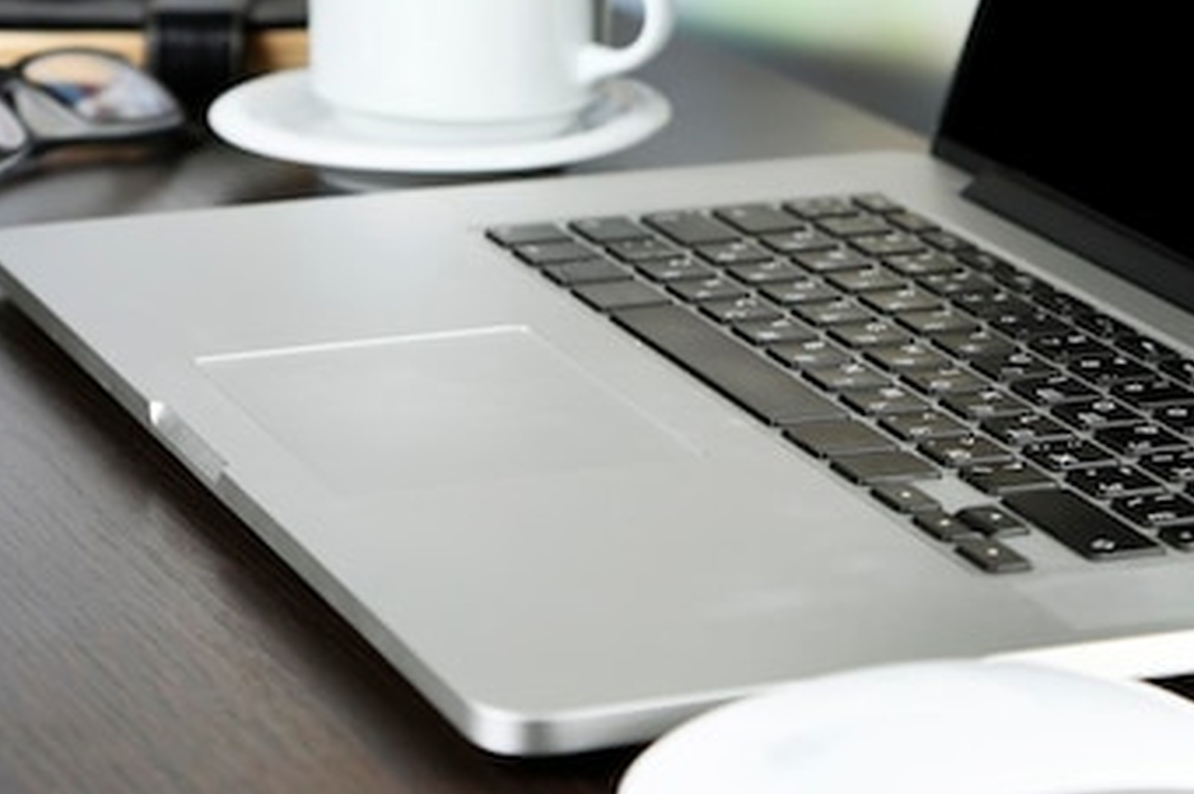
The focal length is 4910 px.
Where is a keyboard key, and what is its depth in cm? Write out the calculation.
Pixel: (726, 365)
Edge pixels: (618, 309), (835, 414)
Span in pixels = sqrt((835 - 618)**2 + (414 - 309)**2) = 241 px
Actual span ~ 5.2 cm
Distance from the camera = focal length * actual span / span in pixels = 4910 * 5.2 / 241 = 105.9 cm
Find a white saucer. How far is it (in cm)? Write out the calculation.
Pixel: (418, 159)
Edge pixels: (215, 131), (656, 131)
Span in pixels = 656 - 215 = 441 px
Actual span ~ 11.5 cm
Distance from the camera = focal length * actual span / span in pixels = 4910 * 11.5 / 441 = 128.0 cm
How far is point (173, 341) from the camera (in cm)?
108.3
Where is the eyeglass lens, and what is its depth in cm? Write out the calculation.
Pixel: (96, 89)
Edge pixels: (19, 68), (176, 113)
Span in pixels = sqrt((176 - 19)**2 + (113 - 68)**2) = 163 px
Actual span ~ 4.4 cm
Distance from the camera = focal length * actual span / span in pixels = 4910 * 4.4 / 163 = 132.5 cm
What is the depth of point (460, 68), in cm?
127.4
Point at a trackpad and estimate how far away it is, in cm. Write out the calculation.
Pixel: (435, 410)
Edge pixels: (197, 365), (688, 449)
Span in pixels = sqrt((688 - 197)**2 + (449 - 365)**2) = 498 px
Actual span ~ 10.5 cm
Distance from the camera = focal length * actual span / span in pixels = 4910 * 10.5 / 498 = 103.5 cm
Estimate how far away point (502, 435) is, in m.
1.023
